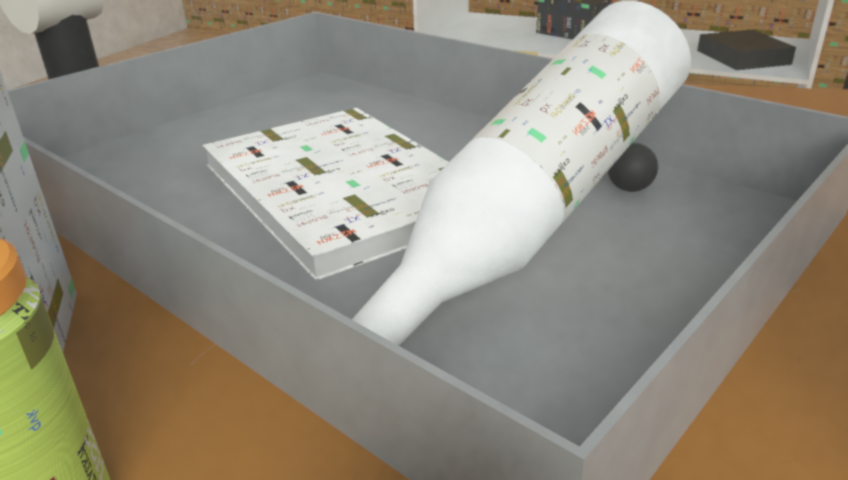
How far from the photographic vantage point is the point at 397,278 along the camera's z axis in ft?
1.275

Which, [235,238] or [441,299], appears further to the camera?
[235,238]

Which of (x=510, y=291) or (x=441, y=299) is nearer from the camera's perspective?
(x=441, y=299)

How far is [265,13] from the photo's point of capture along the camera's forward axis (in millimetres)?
3874

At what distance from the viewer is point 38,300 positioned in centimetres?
26.6

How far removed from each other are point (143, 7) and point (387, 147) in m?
3.758

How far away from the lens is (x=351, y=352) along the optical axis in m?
0.320

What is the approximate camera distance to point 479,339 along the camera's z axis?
0.415m

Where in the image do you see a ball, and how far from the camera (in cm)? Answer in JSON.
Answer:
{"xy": [634, 168], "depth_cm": 54.8}

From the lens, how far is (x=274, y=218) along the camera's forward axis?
512 mm

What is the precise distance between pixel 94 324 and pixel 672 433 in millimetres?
347

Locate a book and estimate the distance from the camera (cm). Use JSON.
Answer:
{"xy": [329, 186], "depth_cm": 55.2}

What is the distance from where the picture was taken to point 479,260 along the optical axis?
0.390m

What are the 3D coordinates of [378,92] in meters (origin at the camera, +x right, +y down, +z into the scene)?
(-0.052, -0.169, 0.803)

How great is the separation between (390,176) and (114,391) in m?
0.264

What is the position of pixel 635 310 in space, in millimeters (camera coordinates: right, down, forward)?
(131, 44, 435)

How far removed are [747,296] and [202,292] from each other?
0.298 m

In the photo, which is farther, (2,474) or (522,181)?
(522,181)

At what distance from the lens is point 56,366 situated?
0.904ft
